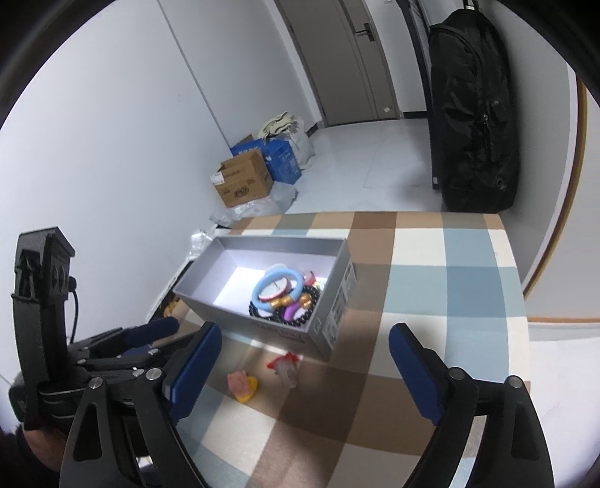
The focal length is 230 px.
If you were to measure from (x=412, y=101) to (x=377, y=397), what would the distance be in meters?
2.451

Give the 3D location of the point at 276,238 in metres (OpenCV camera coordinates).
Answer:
(-0.032, -0.024, 0.246)

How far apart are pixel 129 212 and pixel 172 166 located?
1.031ft

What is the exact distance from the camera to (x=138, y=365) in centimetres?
9.3

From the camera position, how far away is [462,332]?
0.533 feet

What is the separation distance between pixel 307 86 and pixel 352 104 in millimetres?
511

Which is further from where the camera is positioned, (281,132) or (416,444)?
(281,132)

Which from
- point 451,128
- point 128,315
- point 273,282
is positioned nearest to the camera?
point 273,282

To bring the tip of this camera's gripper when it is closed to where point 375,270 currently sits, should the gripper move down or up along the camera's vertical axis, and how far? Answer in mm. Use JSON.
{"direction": "up", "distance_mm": 26}

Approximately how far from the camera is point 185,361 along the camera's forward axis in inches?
2.90

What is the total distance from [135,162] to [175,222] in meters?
0.369

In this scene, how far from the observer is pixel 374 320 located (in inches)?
8.13

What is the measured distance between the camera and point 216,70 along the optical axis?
3.314ft

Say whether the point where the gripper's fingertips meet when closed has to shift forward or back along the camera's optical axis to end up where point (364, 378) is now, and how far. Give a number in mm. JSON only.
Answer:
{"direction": "forward", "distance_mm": 41}

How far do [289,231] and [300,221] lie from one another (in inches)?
0.99

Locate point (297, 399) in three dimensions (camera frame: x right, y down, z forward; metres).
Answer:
(-0.007, 0.120, 0.175)

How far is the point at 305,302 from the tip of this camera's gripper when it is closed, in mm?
107

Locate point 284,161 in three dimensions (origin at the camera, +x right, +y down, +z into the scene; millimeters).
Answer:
(-127, -596, 1292)

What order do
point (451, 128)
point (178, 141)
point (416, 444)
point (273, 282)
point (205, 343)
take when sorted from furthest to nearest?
point (178, 141) → point (451, 128) → point (273, 282) → point (416, 444) → point (205, 343)

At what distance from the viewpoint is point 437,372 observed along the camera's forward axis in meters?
0.065

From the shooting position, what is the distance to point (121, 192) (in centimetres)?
72.5

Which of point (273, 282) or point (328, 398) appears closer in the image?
point (328, 398)

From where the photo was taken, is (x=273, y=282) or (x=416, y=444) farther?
(x=273, y=282)

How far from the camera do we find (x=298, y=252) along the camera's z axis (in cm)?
24.7

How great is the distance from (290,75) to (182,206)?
5.765ft

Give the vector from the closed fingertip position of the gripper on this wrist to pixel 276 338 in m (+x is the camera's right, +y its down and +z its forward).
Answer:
(-0.026, 0.029, 0.060)

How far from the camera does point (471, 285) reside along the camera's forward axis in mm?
187
